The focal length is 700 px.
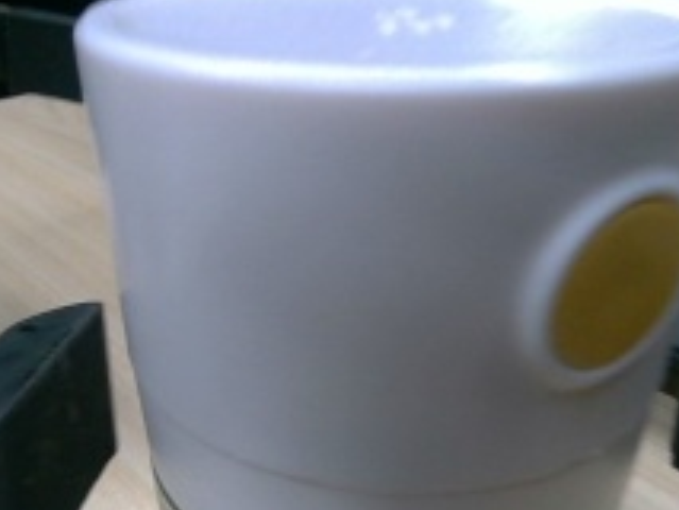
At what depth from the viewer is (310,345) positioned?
0.162ft

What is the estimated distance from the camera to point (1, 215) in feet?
1.021

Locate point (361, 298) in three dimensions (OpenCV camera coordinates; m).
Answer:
(0.002, 0.003, 0.047)

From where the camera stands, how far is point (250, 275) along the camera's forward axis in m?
0.048

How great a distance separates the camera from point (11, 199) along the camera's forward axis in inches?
12.91

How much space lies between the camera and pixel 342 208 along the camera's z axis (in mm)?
45

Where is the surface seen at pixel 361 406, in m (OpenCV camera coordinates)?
(0.002, 0.011, 0.051)

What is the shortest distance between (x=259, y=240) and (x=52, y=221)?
0.288 metres

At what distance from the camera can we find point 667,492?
6.76 inches

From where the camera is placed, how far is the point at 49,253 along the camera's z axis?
28.2cm

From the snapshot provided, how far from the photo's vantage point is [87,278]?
0.264 m

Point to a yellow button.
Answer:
(620,282)

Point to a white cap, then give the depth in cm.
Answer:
(406, 227), 4.5 cm
